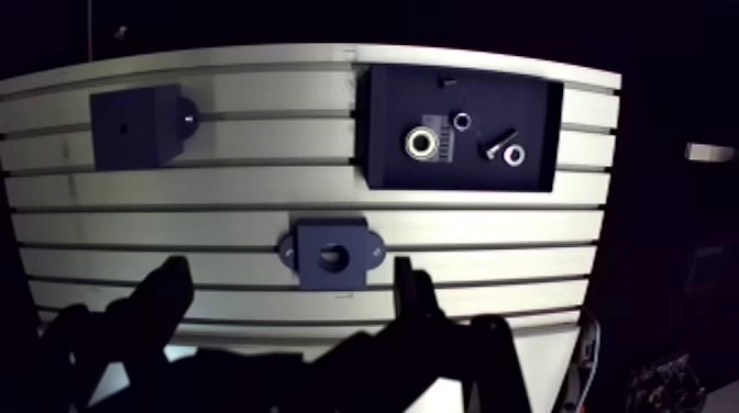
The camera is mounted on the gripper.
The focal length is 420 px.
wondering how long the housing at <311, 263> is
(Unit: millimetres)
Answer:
Estimated 121 mm.
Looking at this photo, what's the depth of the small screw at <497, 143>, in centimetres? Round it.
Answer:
44 cm or so.
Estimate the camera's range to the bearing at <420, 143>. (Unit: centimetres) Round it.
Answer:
44 cm, roughly.
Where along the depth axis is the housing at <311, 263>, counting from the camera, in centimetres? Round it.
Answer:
Estimated at 45 cm.
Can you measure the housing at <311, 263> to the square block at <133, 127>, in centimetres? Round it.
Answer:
roughly 23 cm
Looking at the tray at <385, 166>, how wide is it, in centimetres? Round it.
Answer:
I'd say 13 cm.
